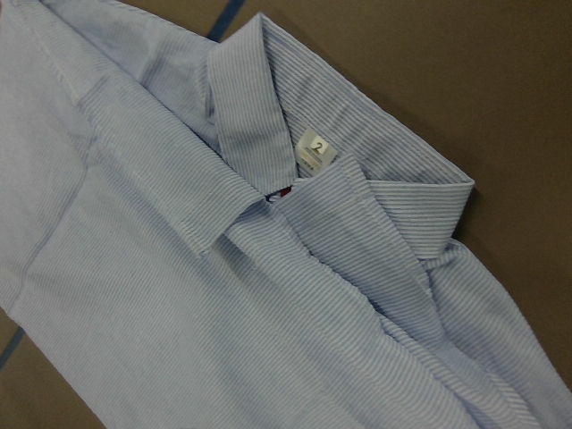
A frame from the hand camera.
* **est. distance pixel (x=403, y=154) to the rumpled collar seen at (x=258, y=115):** 9.8 centimetres
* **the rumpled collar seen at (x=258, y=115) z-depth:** 27.4 centimetres
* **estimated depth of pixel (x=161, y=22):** 28.6 centimetres
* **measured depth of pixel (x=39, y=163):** 37.2 centimetres
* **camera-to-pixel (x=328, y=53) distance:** 25.3 centimetres
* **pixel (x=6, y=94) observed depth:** 37.6 centimetres
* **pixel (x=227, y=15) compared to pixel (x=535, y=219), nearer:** pixel (x=535, y=219)
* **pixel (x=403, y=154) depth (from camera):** 24.0 centimetres
